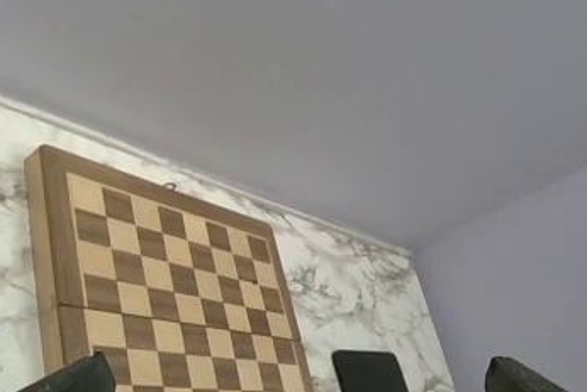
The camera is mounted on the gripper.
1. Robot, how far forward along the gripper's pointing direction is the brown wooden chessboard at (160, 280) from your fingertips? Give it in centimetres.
around 29.2 cm
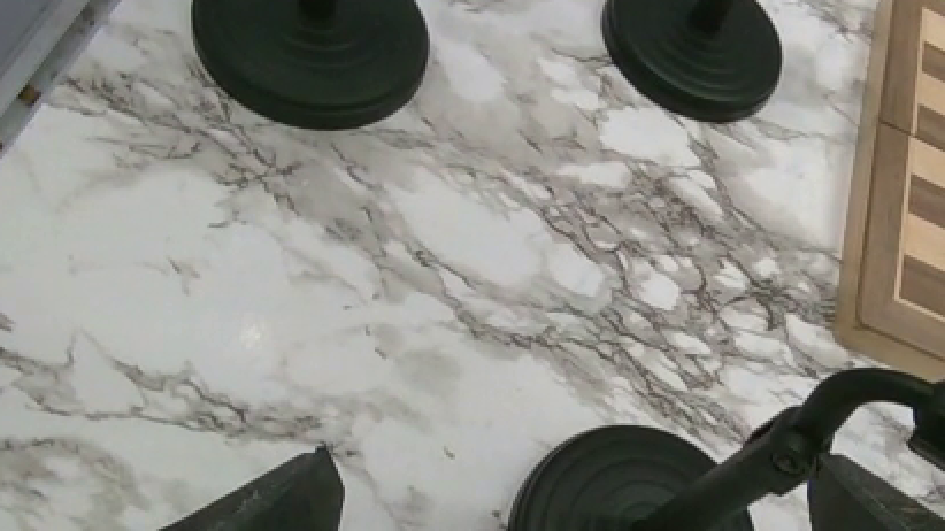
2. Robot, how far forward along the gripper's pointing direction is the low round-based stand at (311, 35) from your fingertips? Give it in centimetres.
around 31.8 cm
